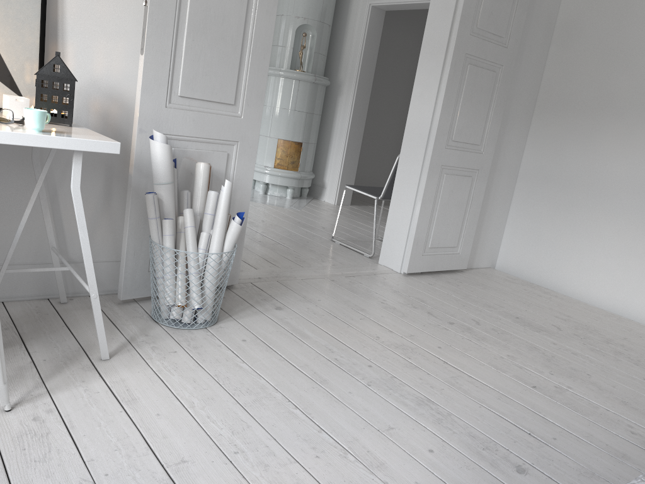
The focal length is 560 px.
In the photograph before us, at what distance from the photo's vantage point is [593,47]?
3.94 m

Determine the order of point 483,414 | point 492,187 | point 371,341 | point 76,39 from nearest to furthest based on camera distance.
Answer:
point 483,414 → point 76,39 → point 371,341 → point 492,187

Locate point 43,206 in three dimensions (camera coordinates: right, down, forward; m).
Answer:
(-1.13, -0.14, 2.25)

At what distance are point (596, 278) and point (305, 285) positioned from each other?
7.02 ft

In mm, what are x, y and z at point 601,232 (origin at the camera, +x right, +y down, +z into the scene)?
(1950, -50, 3898)

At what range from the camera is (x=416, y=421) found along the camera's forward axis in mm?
1946

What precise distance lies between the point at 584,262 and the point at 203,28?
10.0 feet

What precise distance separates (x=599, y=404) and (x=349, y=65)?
15.2 ft

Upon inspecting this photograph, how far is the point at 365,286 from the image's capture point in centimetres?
341

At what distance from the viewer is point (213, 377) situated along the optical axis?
78.8 inches

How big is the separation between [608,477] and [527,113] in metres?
3.06

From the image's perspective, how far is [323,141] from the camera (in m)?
6.41

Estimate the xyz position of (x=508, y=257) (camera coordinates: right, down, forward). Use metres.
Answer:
(1.49, 0.14, 4.47)

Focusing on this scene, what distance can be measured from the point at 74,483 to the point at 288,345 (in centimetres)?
112

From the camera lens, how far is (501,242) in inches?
178

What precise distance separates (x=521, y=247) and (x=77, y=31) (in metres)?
3.44

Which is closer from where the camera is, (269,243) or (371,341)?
(371,341)

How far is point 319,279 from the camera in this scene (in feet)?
11.1

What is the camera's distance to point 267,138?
5.97 m

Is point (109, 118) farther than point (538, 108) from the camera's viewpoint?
No

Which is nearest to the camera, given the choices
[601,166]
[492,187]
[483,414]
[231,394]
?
[231,394]

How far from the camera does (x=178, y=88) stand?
7.90ft

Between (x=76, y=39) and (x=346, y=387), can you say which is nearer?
(x=346, y=387)
